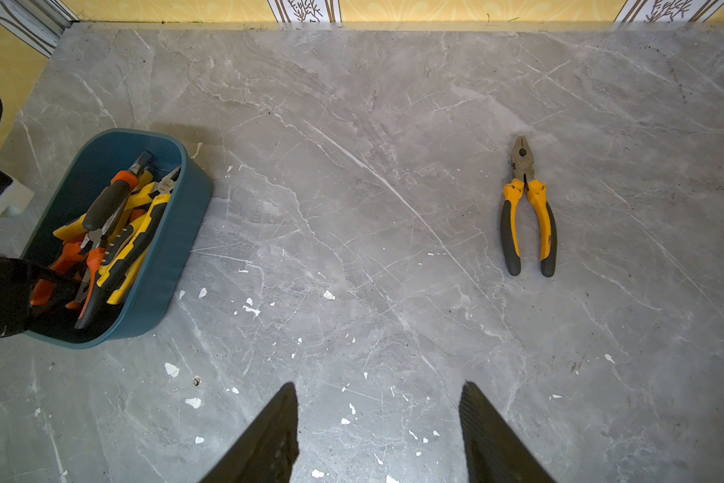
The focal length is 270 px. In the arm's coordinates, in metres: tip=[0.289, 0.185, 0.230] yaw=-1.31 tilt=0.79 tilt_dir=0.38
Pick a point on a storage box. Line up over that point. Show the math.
Storage box: pixel (179, 233)
Where the gripper would land: (398, 358)
Gap right in the picture ≈ -0.271 m
Gap up in the picture ≈ 0.134 m
Picture right, in the arm's axes = (cos(yaw), sin(yaw)) = (cos(-1.31), sin(-1.31)) = (0.258, -0.966)
Picture up, in the arm's axes = (-sin(yaw), cos(yaw)) = (0.966, 0.258)
Move = gap right · picture right + gap up · picture up = -0.271 · (0.258, -0.966) + 0.134 · (0.966, 0.258) = (0.060, 0.296) m
New position = tip + move = (0.289, 0.185) + (0.060, 0.296) = (0.349, 0.481) m
Distance to move = √(0.060² + 0.296²) = 0.302 m
Lined up before moving (within 0.02 m)? 0.302 ≥ 0.02, so no
